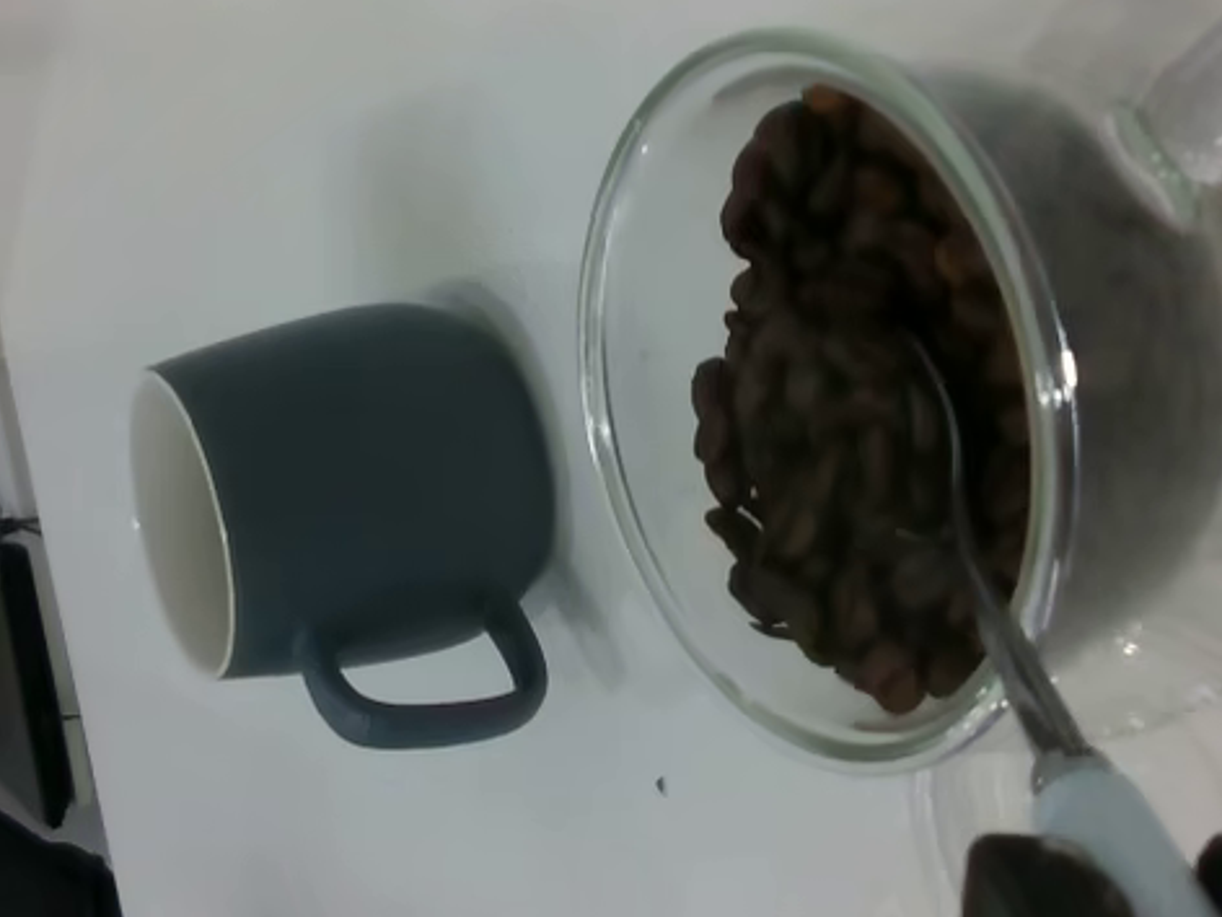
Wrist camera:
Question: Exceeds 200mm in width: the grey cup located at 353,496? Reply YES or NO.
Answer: NO.

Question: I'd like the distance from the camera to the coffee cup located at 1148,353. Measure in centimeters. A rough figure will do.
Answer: 16cm.

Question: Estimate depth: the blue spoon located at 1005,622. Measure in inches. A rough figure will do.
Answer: 7in.

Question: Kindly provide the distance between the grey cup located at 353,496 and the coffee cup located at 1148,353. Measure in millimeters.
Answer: 225mm.

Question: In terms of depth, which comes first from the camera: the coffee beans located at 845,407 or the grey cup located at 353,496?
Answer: The coffee beans.

